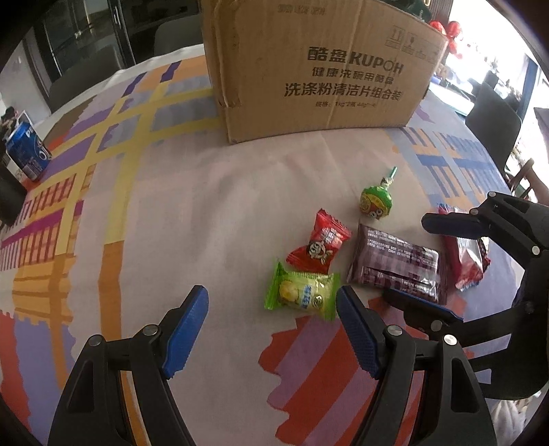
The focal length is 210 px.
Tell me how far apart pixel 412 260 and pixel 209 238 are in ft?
0.489

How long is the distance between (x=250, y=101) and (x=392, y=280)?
0.551 feet

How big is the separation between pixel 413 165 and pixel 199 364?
0.263 metres

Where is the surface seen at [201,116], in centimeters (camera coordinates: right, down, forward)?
(-8.1, -13.4, 20.6)

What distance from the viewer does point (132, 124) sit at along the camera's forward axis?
209 millimetres

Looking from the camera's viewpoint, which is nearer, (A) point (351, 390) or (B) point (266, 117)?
(A) point (351, 390)

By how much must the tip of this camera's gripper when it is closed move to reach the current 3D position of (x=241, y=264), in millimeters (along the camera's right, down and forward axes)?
(-19, -14, 5)

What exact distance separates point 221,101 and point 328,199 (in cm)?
11.4

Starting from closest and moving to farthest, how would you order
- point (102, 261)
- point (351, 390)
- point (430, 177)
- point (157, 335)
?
point (157, 335), point (351, 390), point (102, 261), point (430, 177)

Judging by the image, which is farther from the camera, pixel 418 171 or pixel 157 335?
pixel 418 171

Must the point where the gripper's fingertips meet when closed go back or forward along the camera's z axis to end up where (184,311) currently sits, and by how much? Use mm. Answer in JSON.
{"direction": "back", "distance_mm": 47}

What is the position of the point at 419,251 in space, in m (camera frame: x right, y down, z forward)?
(0.113, 0.014, 0.133)

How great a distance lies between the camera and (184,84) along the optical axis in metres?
0.253

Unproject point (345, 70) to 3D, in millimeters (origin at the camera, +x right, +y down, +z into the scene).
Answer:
(60, -134, 128)

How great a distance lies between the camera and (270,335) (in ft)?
0.383

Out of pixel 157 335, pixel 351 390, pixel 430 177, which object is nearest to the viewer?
pixel 157 335

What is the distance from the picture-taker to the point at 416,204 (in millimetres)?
161

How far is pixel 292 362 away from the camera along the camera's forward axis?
0.361 ft

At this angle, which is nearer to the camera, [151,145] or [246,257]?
[246,257]

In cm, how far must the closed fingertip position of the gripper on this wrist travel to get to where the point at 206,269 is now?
4.5

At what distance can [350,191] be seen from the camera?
0.163 m

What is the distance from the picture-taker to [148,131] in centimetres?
19.8

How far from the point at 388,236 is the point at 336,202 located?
0.159 ft

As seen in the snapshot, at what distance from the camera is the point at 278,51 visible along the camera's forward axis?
10.5 centimetres

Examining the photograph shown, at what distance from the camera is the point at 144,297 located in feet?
0.402

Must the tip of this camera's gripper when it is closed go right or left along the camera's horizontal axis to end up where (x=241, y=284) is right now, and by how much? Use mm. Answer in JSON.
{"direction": "left", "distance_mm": 19}

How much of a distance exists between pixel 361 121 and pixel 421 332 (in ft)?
0.686
